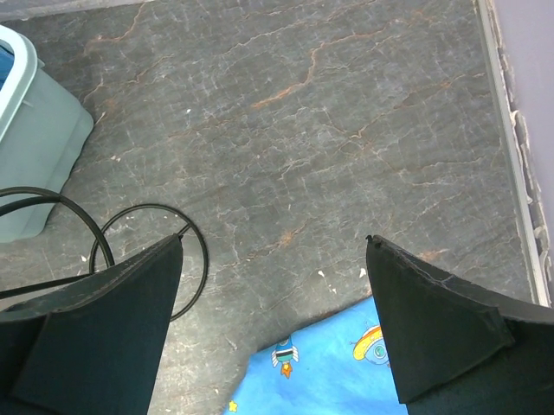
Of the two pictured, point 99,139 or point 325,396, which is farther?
point 99,139

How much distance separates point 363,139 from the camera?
0.408 m

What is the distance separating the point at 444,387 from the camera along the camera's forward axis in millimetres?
82

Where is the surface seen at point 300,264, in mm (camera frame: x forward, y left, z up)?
(394, -28, -66)

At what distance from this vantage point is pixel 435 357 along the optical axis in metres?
0.086

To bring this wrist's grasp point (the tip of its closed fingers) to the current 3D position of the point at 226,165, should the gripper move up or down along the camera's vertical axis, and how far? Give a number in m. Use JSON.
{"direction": "up", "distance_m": 0.069}

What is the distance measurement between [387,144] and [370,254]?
0.295m

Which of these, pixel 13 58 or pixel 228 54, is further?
pixel 228 54

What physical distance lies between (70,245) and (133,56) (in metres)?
0.255

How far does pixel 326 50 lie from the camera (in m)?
0.424

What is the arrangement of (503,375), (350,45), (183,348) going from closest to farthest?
(503,375) → (183,348) → (350,45)

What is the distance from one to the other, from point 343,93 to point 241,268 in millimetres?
246

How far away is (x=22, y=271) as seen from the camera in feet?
1.344

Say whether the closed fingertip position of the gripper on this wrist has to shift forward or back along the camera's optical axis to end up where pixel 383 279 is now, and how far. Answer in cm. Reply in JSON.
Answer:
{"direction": "back", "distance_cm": 2.3}

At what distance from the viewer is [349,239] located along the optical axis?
395 millimetres

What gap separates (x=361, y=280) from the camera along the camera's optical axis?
389 millimetres

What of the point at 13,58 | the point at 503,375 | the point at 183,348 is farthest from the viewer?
the point at 183,348

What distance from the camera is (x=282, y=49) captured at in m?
0.427

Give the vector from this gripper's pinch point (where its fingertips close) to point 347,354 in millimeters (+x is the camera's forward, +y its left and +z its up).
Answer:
(212, -78, -140)

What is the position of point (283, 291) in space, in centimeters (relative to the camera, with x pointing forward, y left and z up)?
(39.2, -0.8, -9.7)

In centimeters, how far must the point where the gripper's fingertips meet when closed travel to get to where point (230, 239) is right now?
25.9

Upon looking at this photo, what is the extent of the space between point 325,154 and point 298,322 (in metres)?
0.200

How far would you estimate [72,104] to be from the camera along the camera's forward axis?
369mm

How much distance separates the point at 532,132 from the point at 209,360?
1.603 feet

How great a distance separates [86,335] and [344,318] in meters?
0.330

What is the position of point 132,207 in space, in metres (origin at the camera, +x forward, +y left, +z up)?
(0.411, 0.177, 0.002)

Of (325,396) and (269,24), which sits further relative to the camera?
(269,24)
